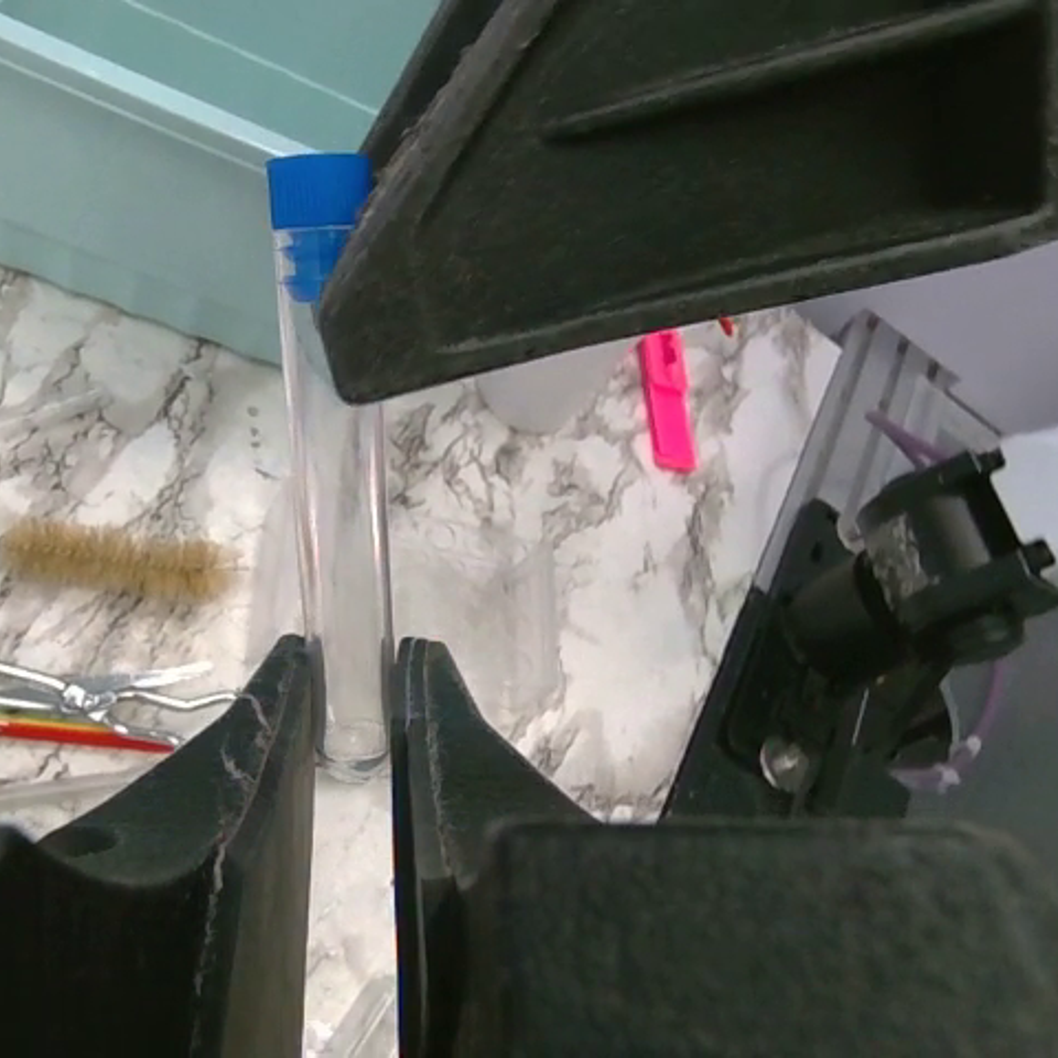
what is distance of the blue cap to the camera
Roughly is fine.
11 centimetres

